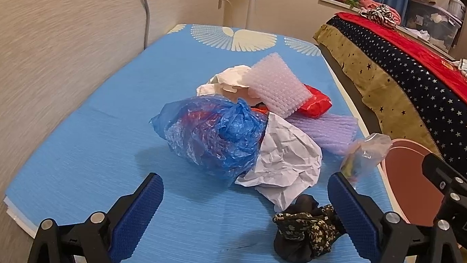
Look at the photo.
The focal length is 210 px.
**Question:** Does moving the blue plastic bag at 217,133 to where the pink bin at 403,181 is mean moving it farther from the camera or closer to the camera?
**Answer:** farther

**Question:** If the pink bin at 403,181 stays put, which way does the blue plastic bag at 217,133 go to reach it, right or left?
**Answer:** right

**Question:** in the picture, is the pink bin at 403,181 down or up relative to the blue plastic bag at 217,133?
**Answer:** down

